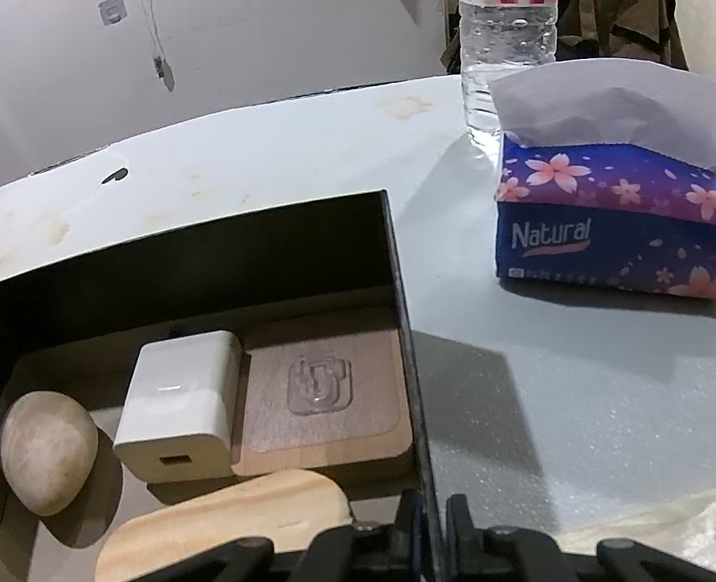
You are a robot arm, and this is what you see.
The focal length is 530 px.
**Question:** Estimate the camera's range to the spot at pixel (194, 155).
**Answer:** roughly 16.9 in

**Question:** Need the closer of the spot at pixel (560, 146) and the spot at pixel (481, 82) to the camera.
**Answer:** the spot at pixel (560, 146)

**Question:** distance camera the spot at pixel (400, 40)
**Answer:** roughly 38.3 in

